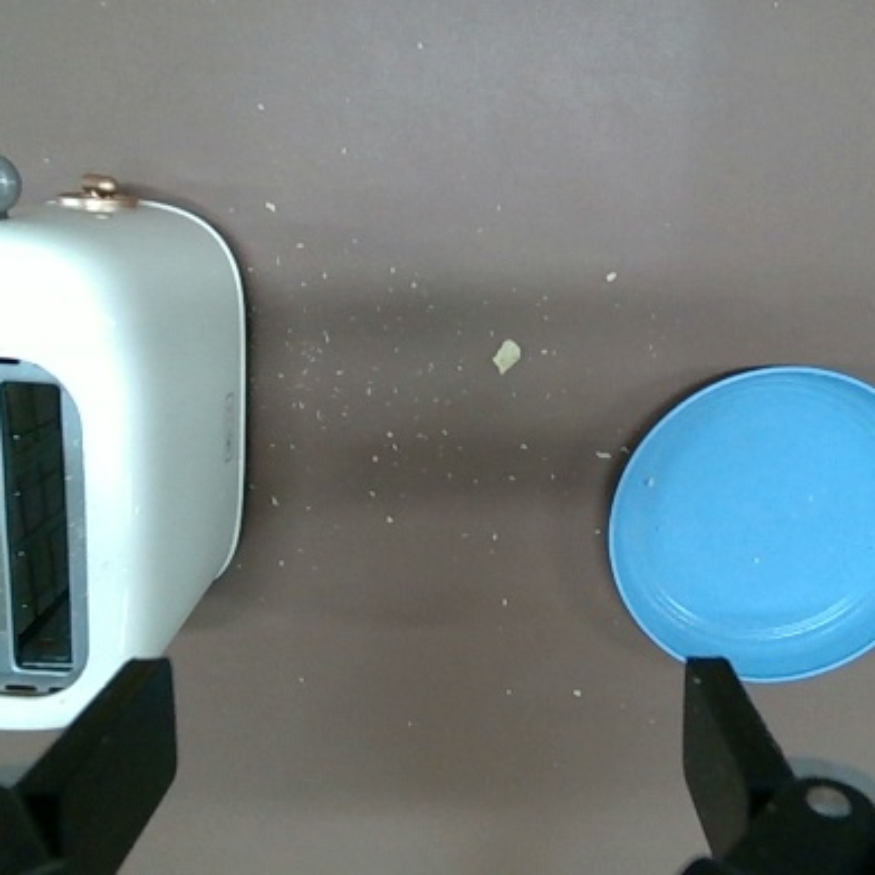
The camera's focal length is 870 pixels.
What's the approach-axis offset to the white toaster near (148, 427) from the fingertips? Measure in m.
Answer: 0.197 metres
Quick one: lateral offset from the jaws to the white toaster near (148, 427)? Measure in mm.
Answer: 131 millimetres to the left
